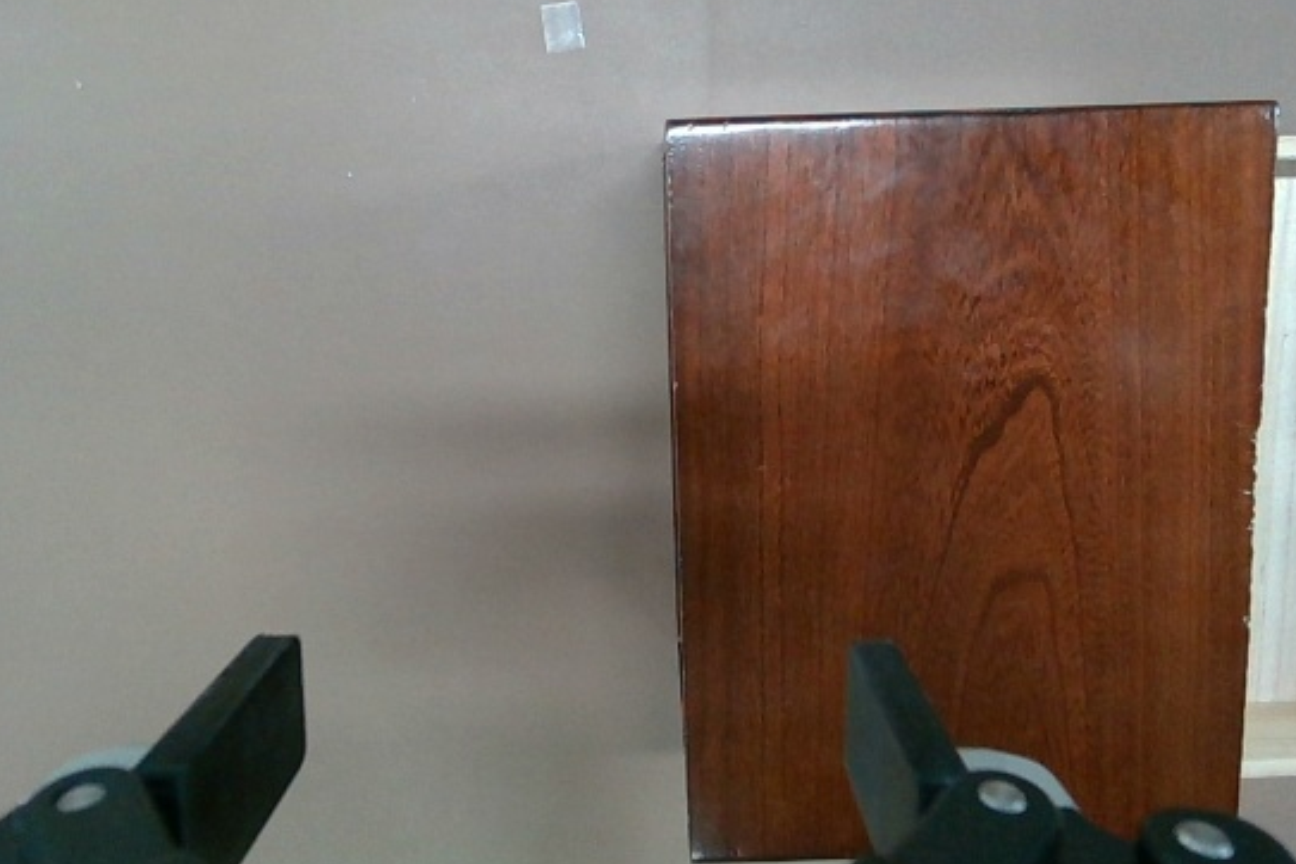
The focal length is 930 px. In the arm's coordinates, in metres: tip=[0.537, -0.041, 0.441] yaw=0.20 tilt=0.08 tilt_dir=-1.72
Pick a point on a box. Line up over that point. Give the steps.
Box: at (974, 449)
Going straight down, the gripper lands at: (635, 302)
Gap right in the picture: about 0.153 m
Gap up in the picture: about -0.037 m
Picture right, in the arm's axes = (cos(yaw), sin(yaw)) = (cos(0.20), sin(0.20)) = (0.980, 0.199)
Picture up, in the arm's axes = (-sin(yaw), cos(yaw)) = (-0.199, 0.980)
Move = gap right * picture right + gap up * picture up = 0.153 * (0.980, 0.199) + (-0.037) * (-0.199, 0.980) = (0.157, -0.006) m
Goal = tip + move = (0.537, -0.041) + (0.157, -0.006) = (0.694, -0.047) m
Length of the move = sqrt(0.157^2 + (-0.006)^2) = 0.157 m
Lined up before moving (within 0.02 m)? 0.157 >= 0.02, so no
